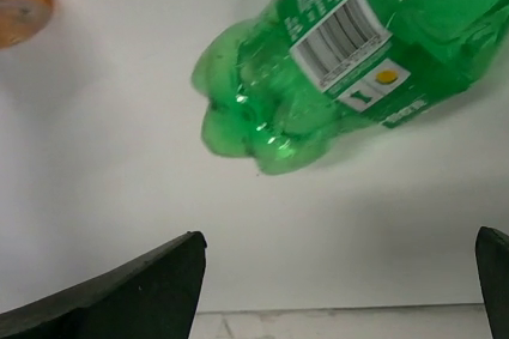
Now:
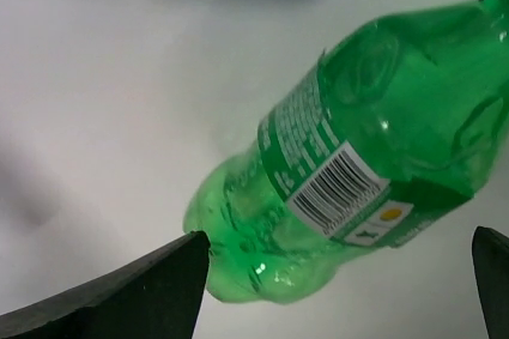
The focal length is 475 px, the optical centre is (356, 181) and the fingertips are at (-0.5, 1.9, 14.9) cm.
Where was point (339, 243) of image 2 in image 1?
[333, 102]
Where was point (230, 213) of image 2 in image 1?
[239, 78]
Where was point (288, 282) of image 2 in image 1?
[279, 144]
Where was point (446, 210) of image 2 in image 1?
[440, 94]
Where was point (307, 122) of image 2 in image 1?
out of view
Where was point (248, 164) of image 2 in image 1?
[262, 17]
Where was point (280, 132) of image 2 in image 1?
out of view
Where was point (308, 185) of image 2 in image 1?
[314, 30]
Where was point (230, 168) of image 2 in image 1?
[247, 24]
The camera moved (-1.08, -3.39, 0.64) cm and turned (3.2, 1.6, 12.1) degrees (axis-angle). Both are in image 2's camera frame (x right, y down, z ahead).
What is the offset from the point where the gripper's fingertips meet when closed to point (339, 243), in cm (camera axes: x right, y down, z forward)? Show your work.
Match in image 1: (333, 102)
Lens distortion: small
Corrected for the turn = (333, 102) rotated by (-3.2, -1.6, -12.1) degrees = (307, 137)
Shift in y = 137 − 243 = -106 px
Pixels from centre = 137 − 181 = -44 px
Depth = (focal length × move down − pixels from centre × move ahead) ÷ shift = (475 × (-3.39) − (-44) × 0.64) ÷ (-106) = (-1610.25 − (-28.16)) ÷ (-106) = -1582.09 ÷ (-106) = 14.9 cm
Right of the camera = (x − centre x) × depth ÷ focal length = (339 − 356) × 14.9 ÷ 475 = -0.5 cm
Down from the camera = (y − centre y) × depth ÷ focal length = (243 − 181) × 14.9 ÷ 475 = 1.9 cm
From the fingertips = (right, down, depth) − fingertips = (-0.5, 1.9, 14.9) − (-0.5, 1.9, 14.9) = (0.0, 0.0, 0.0) cm
Between the fingers? yes
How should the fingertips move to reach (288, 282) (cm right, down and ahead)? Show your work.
Match in image 1: (279, 144)
Lens distortion: small
Corrected for the turn = (279, 144) rotated by (-3.2, -1.6, -12.1) degrees = (262, 189)
Shift in y = 189 − 282 = -93 px
Pixels from centre = 189 − 181 = 8 px
Depth = (focal length × move down − pixels from centre × move ahead) ÷ shift = (475 × (-3.39) − 8 × 0.64) ÷ (-93) = (-1610.25 − 5.12) ÷ (-93) = -1615.37 ÷ (-93) = 17.4 cm
Right of the camera = (x − centre x) × depth ÷ focal length = (288 − 356) × 17.4 ÷ 475 = -2.5 cm
Down from the camera = (y − centre y) × depth ÷ focal length = (282 − 181) × 17.4 ÷ 475 = 3.7 cm
From the fingertips = (right, down, depth) − fingertips = (-2.5, 3.7, 17.4) − (-0.5, 1.9, 14.9) = (-2.0, 1.8, 2.5) cm
Between the fingers? no
